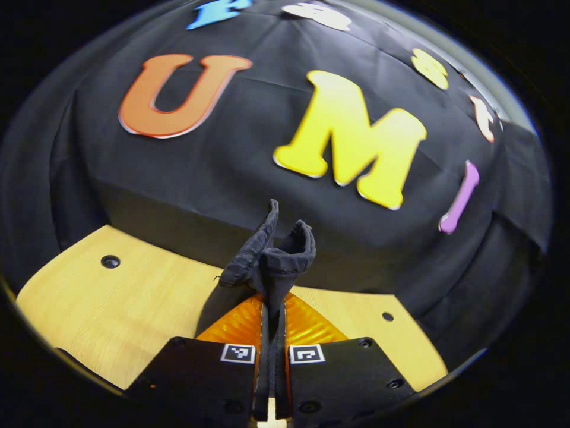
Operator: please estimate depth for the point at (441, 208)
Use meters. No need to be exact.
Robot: 0.50
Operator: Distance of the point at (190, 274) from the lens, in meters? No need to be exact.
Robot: 0.44
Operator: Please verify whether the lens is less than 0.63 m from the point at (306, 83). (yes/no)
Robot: Yes.
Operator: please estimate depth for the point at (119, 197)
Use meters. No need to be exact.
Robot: 0.36
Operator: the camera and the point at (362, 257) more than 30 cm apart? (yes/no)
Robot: Yes.
